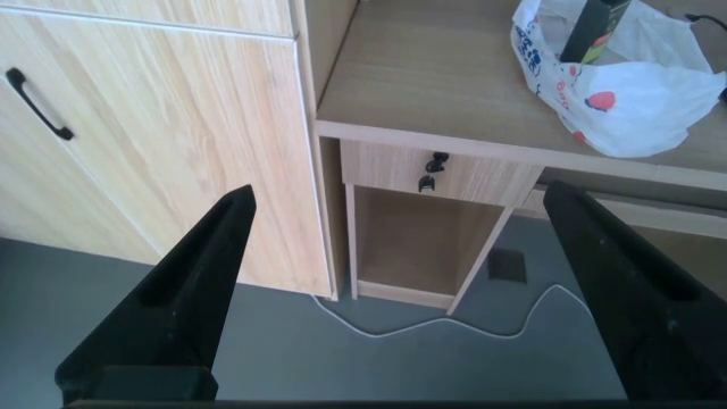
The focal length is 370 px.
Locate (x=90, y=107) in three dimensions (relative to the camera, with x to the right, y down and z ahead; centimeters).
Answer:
(-38.5, -15.1, 52.9)

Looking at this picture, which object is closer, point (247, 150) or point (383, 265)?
point (247, 150)

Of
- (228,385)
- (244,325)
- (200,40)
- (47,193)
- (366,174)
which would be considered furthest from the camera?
(244,325)

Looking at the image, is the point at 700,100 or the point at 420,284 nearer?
the point at 700,100

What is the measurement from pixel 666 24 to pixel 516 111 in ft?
0.860

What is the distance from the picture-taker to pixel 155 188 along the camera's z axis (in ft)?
2.189

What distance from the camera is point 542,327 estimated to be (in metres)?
1.013

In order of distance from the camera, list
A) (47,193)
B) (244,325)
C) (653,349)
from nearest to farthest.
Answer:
(653,349) → (47,193) → (244,325)

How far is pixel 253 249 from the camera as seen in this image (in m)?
0.804

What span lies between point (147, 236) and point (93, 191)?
6.11 inches

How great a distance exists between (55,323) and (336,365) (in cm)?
76.6

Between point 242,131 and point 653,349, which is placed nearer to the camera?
point 653,349

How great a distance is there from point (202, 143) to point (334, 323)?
2.063 ft

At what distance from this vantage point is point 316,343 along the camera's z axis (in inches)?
38.55

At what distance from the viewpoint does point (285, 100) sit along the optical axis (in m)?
0.463

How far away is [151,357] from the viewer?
0.240 feet

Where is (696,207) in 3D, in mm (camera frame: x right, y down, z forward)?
(481, -9, 535)

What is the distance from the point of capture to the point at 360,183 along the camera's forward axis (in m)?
0.588

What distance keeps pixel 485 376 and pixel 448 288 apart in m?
0.245

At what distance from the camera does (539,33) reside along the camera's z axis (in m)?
0.539

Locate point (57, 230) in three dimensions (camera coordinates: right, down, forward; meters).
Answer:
(-0.734, 0.039, 0.901)

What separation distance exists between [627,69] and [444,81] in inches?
8.57

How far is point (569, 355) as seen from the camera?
38.54 inches
